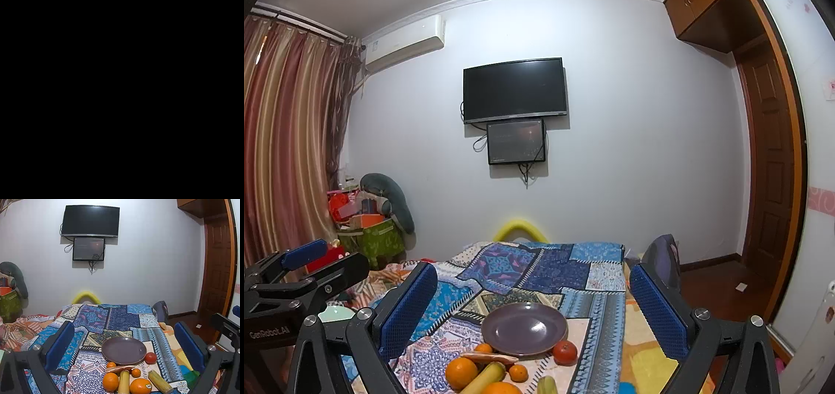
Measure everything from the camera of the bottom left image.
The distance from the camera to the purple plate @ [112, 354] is 1.5 feet.
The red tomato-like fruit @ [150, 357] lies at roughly 1.4 feet from the camera.
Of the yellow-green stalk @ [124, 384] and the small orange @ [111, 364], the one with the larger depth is the small orange.
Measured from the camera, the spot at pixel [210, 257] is 5.4 feet away.
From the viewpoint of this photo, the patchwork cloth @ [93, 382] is 1.0 feet away.
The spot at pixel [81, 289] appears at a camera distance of 5.0 feet.
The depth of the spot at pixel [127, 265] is 5.2 feet.
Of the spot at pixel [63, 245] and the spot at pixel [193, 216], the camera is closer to the spot at pixel [63, 245].
